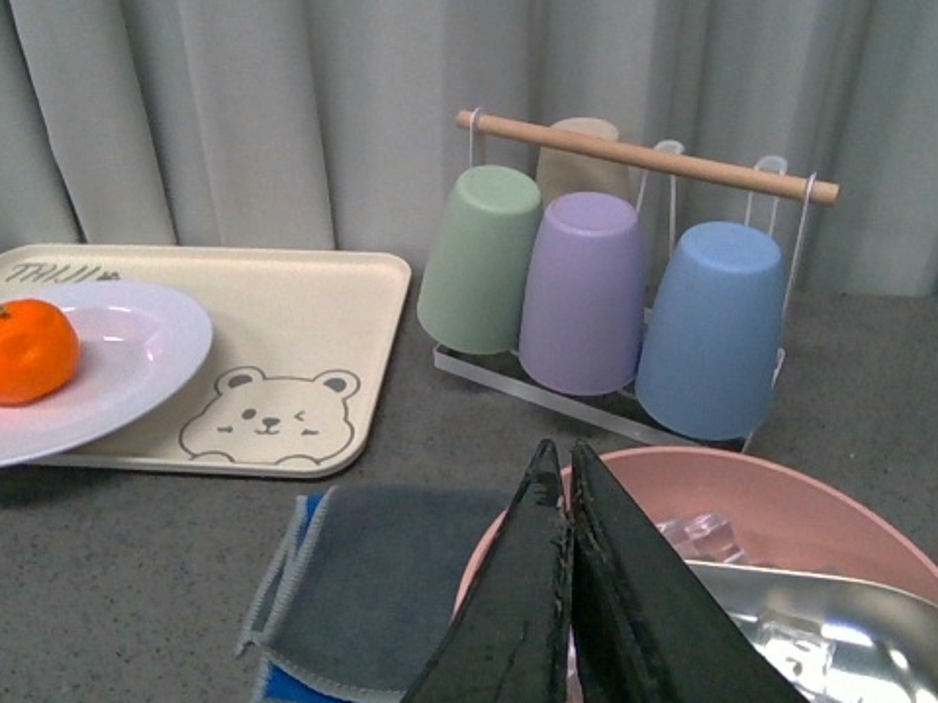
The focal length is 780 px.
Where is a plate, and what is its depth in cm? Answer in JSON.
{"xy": [145, 335], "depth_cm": 59.6}
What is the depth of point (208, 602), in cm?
41.0
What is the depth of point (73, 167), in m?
0.662
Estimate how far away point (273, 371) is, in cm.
57.9
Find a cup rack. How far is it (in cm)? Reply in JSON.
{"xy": [619, 412], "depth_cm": 53.3}
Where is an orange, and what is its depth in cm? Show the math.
Location: (14, 349)
Edges: (5, 302), (28, 401)
Size in pixels = √((28 - 5)² + (401 - 302)²) = 102 px
True size ≈ 7.1 cm
Distance from the camera = focal length · true size / size in pixels = 780 · 7.1 / 102 = 54.3 cm
